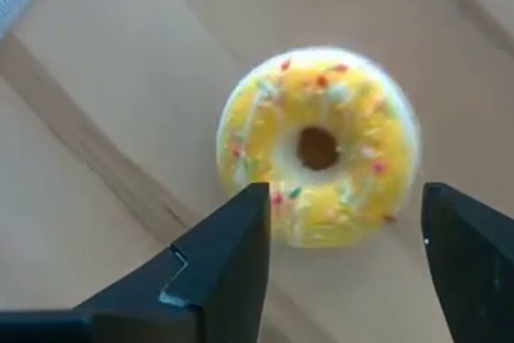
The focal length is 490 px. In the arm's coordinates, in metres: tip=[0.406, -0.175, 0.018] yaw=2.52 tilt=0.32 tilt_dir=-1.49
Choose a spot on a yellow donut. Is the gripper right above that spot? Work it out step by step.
Yellow donut: at (318, 147)
Where the gripper would land: (363, 199)
Error right in the image ≈ -0.012 m
Error up in the image ≈ 0.011 m
Image right, in the arm's axes = (cos(yaw), sin(yaw)) = (cos(2.52), sin(2.52)) = (-0.813, 0.582)
Image up, in the arm's axes = (-sin(yaw), cos(yaw)) = (-0.582, -0.813)
Move = error right × image right + error up × image up = -0.012 × (-0.813, 0.582) + 0.011 × (-0.582, -0.813) = (0.003, -0.016) m
Goal = tip + move = (0.406, -0.175) + (0.003, -0.016) = (0.409, -0.191) m
Distance to move = √(0.003² + (-0.016)²) = 0.016 m
Lined up (within 0.02 m)? 0.016 < 0.02, so yes
